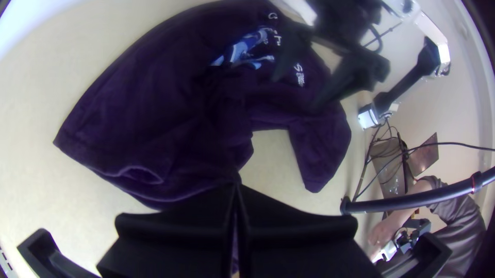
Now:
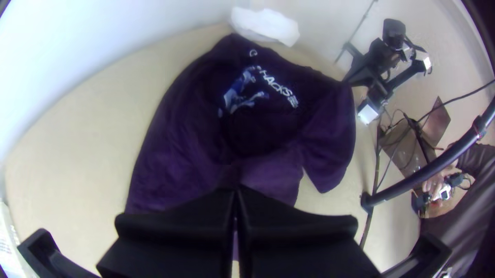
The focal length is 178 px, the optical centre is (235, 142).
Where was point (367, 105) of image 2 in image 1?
[370, 110]
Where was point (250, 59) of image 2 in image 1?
[268, 21]
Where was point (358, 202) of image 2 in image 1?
[338, 204]
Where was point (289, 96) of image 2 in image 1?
[298, 71]
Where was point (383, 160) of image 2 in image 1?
[369, 170]
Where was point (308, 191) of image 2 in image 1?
[294, 182]
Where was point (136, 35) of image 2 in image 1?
out of view
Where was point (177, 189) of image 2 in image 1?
[146, 142]
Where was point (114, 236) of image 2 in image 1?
[63, 187]
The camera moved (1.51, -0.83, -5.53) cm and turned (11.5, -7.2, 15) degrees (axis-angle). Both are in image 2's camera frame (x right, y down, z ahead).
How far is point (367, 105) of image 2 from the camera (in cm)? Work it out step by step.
In image 1: (370, 110)
Lens distortion: too large to triangulate
Depth by eye ≈ 46.2 cm
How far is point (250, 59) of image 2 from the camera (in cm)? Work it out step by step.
In image 1: (268, 21)
Lens distortion: too large to triangulate
Depth by eye ≈ 47.2 cm
